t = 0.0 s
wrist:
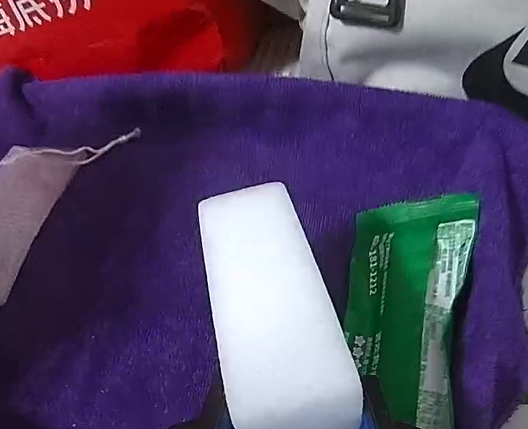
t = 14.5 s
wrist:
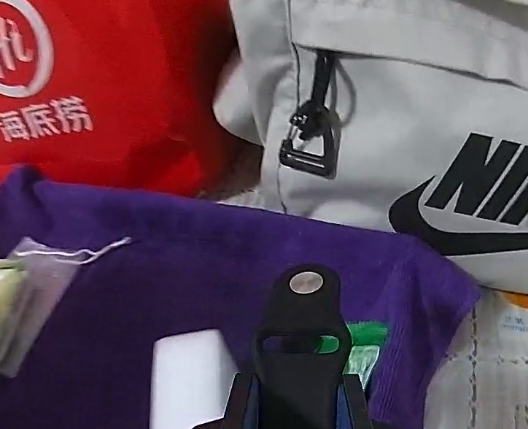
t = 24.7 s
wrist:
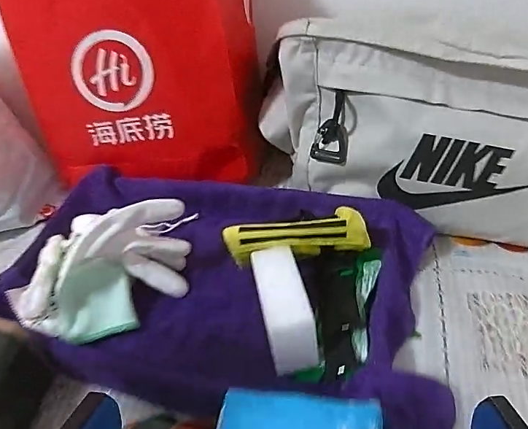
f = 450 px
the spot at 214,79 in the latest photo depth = 399 mm
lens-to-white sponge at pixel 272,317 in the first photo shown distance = 110 mm
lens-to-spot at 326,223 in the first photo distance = 199 mm
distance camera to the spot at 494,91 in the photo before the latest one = 181 mm
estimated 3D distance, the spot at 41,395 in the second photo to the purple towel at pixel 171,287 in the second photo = 107 mm
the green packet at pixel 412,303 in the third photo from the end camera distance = 148 mm
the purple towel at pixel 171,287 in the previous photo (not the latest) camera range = 275 mm
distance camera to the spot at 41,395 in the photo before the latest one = 230 mm
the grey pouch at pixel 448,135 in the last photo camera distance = 347 mm
